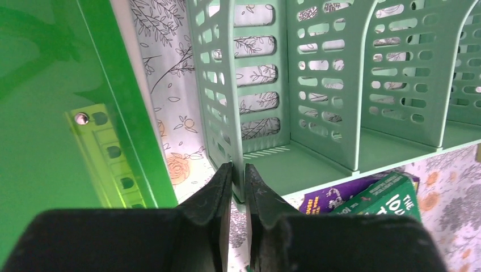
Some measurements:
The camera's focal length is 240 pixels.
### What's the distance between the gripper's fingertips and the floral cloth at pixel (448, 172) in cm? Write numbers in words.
thirty-six centimetres

